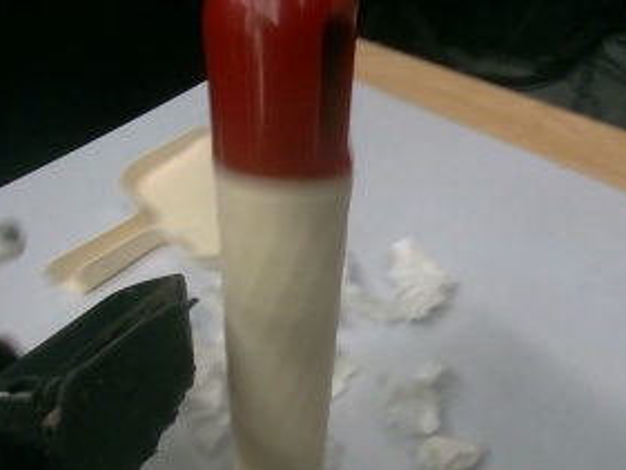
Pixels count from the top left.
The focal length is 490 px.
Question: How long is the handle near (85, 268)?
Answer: close to 8.0 cm

